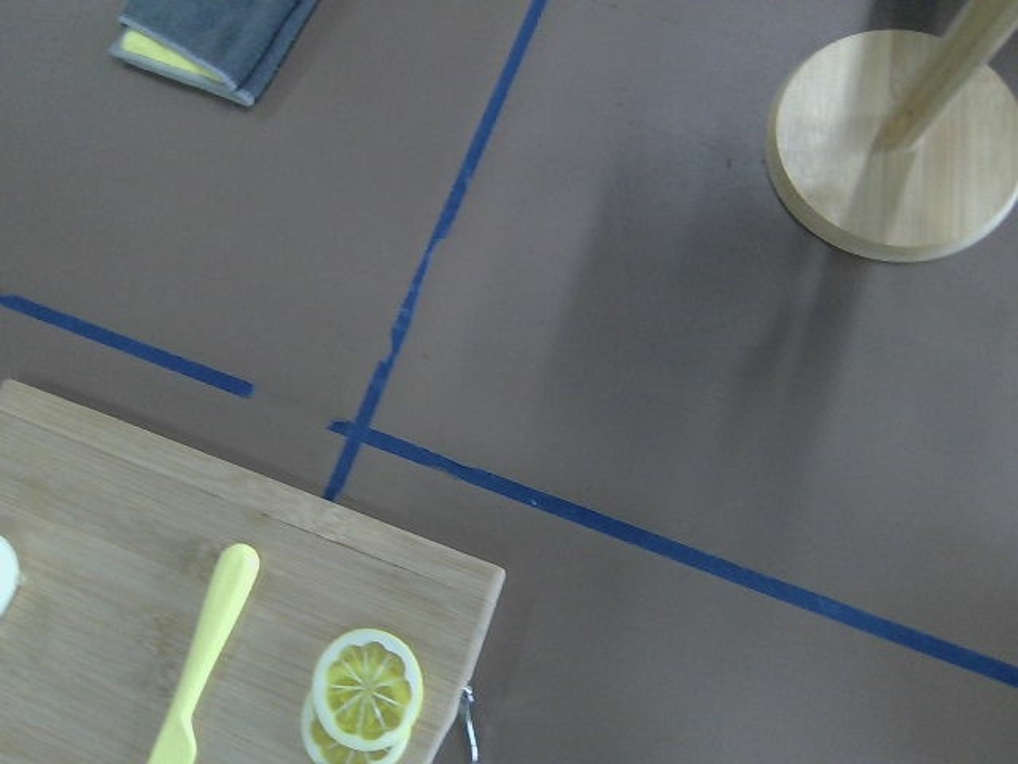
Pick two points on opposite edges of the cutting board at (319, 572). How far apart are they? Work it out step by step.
Actual size: about 27.6 cm
Endpoints: (23, 572), (501, 572)
Size in pixels = 501 - 23 = 478 px
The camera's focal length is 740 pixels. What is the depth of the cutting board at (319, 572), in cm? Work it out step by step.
Depth = focal length * actual size / size in pixels = 740 * 27.6 / 478 = 42.7 cm
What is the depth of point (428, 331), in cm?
44.9
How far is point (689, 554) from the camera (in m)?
0.404
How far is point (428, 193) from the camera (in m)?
0.471
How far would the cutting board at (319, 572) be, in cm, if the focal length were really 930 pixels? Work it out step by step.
Depth = focal length * actual size / size in pixels = 930 * 27.6 / 478 = 53.7 cm
